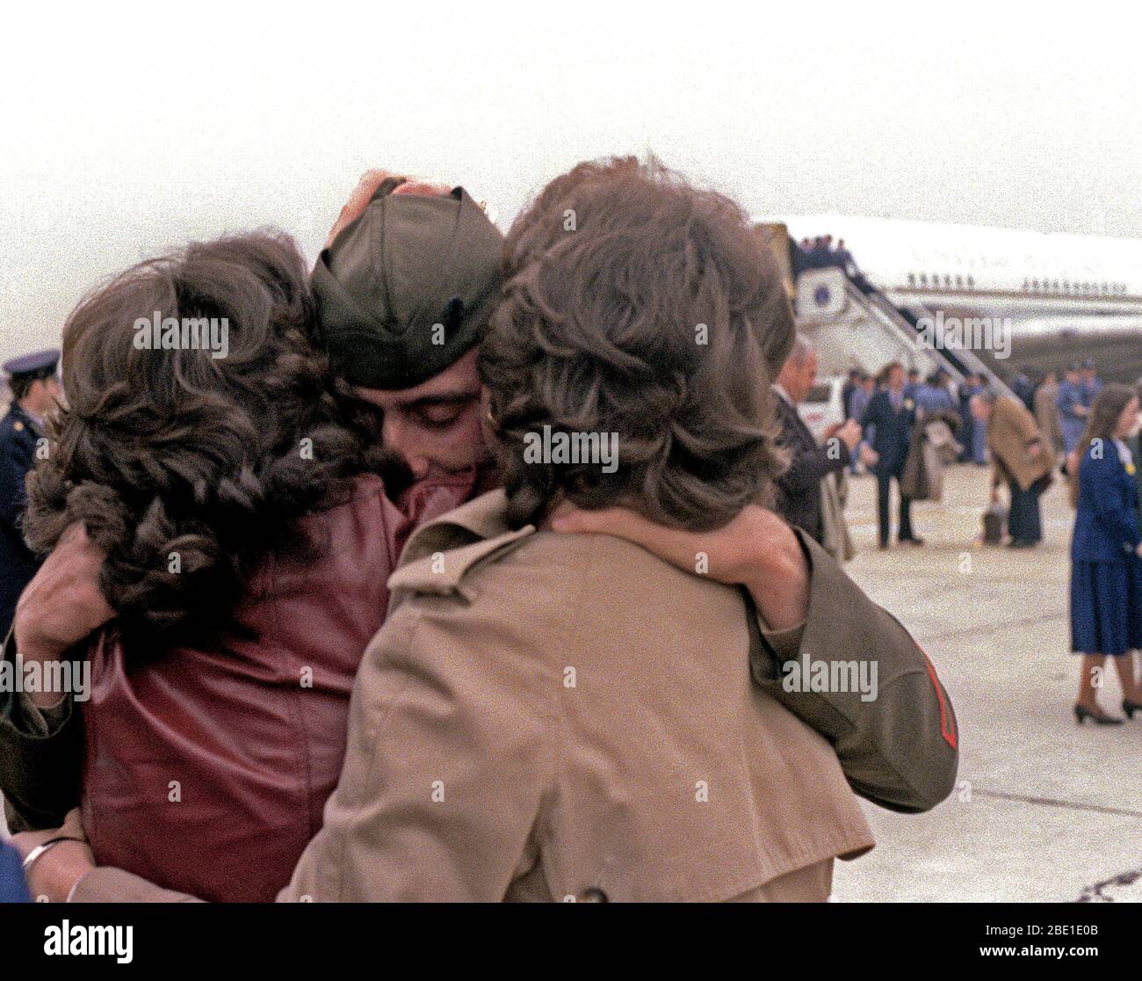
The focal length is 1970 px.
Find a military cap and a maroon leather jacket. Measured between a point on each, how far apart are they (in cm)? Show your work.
Military cap: pixel (408, 286), depth ~ 179.9 cm
Maroon leather jacket: pixel (246, 714), depth ~ 178.9 cm
Difference in the image plane ~ 41.5 cm
Depth difference = 179.9 - 178.9 = 1.0 cm
Straight-line distance = sqrt(difference in the image plane**2 + depth difference**2) = sqrt(41.5**2 + 1.0**2) = 41.5 cm
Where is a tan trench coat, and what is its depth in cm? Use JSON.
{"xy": [574, 732], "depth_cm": 166.0}
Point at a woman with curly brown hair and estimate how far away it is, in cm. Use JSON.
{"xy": [217, 563], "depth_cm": 177.9}
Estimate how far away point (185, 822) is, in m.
1.78
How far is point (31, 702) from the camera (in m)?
1.84
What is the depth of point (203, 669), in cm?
180.0
